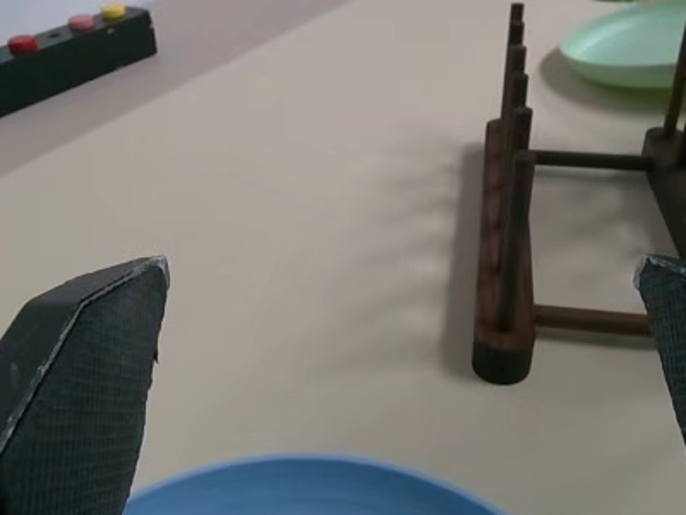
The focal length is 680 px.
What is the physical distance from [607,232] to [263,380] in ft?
0.629

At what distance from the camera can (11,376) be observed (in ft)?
0.218

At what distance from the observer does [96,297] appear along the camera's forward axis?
3.12 inches

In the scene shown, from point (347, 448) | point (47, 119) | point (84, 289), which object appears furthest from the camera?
point (47, 119)

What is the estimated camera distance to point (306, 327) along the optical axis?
297mm

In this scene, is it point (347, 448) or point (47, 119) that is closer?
point (347, 448)

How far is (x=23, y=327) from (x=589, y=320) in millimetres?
246

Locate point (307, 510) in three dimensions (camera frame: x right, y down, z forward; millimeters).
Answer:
(-11, 75, 205)

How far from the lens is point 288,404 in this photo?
0.258 meters

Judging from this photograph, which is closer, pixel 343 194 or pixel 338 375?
pixel 338 375

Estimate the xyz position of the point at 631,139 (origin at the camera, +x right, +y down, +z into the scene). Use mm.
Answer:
(183, -75, 426)

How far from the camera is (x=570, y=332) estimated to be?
0.286m

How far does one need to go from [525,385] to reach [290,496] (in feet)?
0.344

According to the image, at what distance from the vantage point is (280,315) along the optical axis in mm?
304

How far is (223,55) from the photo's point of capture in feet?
2.004

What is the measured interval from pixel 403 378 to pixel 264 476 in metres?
0.078

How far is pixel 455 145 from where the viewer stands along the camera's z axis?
0.441m

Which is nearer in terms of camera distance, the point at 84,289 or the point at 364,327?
the point at 84,289

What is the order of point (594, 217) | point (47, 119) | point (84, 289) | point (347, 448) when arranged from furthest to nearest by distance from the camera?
point (47, 119) > point (594, 217) > point (347, 448) > point (84, 289)

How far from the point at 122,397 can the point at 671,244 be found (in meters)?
0.317

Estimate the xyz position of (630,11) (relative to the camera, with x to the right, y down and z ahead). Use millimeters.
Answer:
(242, -207, 558)

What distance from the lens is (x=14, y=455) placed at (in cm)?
6.1

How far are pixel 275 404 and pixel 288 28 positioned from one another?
1.656ft
